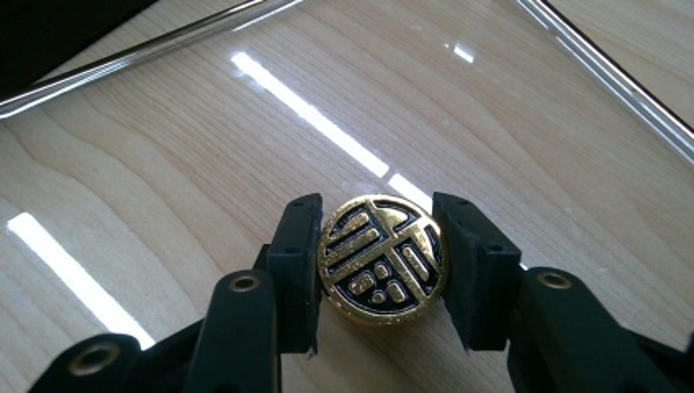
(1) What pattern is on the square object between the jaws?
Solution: It's round, not square; it has raised gold bars on black.
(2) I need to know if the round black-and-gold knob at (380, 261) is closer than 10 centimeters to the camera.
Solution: Yep.
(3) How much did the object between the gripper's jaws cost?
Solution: Can't tell from the photo.
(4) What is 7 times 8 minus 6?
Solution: 7 times 8 minus 6 is 50.
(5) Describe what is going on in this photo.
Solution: Two black gripper jaws are on either side of a round gold object with a black-and-gold pattern. Below is a glossy, light wood-grain surface with bright streaks of reflected light. Shiny, clear-looking edges run across the upper corners.
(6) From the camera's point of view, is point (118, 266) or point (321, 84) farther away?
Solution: Point (321, 84).
